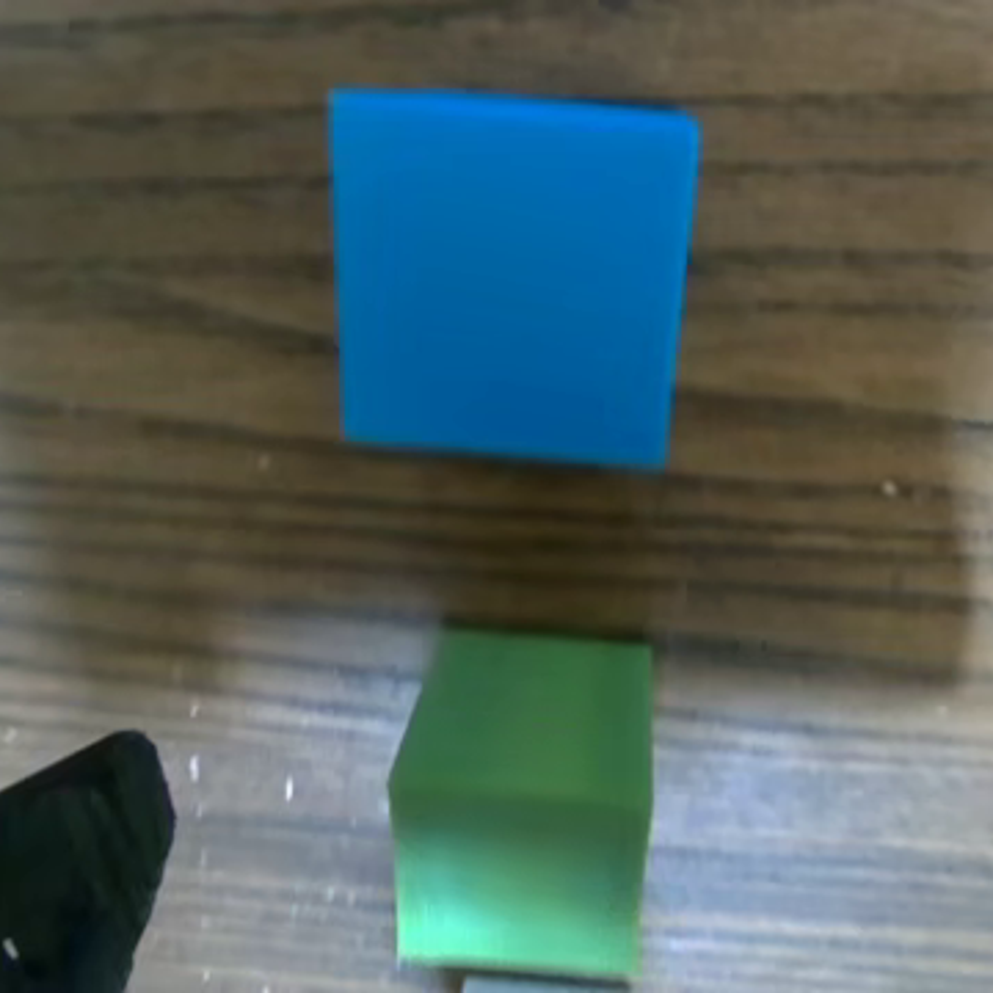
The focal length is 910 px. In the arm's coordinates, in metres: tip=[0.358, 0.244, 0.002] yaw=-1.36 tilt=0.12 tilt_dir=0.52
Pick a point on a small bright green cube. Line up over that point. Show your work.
Small bright green cube: pixel (525, 809)
Spot straight below the gripper: (597, 783)
Gap right in the image ~ -0.006 m
Gap up in the image ~ 0.003 m
Image right, in the arm's axes = (cos(yaw), sin(yaw)) = (cos(-1.36), sin(-1.36)) = (0.209, -0.978)
Image up, in the arm's axes = (-sin(yaw), cos(yaw)) = (0.978, 0.209)
Move = gap right * image right + gap up * image up = -0.006 * (0.209, -0.978) + 0.003 * (0.978, 0.209) = (0.002, 0.006) m
Target = tip + move = (0.358, 0.244) + (0.002, 0.006) = (0.360, 0.250) m
Length of the move = sqrt(0.002**2 + 0.006**2) = 0.006 m
Lined up before moving (within 0.02 m)? 0.006 < 0.02, so yes
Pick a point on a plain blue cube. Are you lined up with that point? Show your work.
Plain blue cube: pixel (517, 277)
Spot straight below the gripper: (597, 783)
Gap right in the image ~ -0.007 m
Gap up in the image ~ 0.056 m
Image right, in the arm's axes = (cos(yaw), sin(yaw)) = (cos(-1.36), sin(-1.36)) = (0.209, -0.978)
Image up, in the arm's axes = (-sin(yaw), cos(yaw)) = (0.978, 0.209)
Move = gap right * image right + gap up * image up = -0.007 * (0.209, -0.978) + 0.056 * (0.978, 0.209) = (0.053, 0.019) m
Target = tip + move = (0.358, 0.244) + (0.053, 0.019) = (0.411, 0.263) m
Length of the move = sqrt(0.053**2 + 0.019**2) = 0.056 m
Lined up (within 0.02 m)? 0.056 >= 0.02, so no
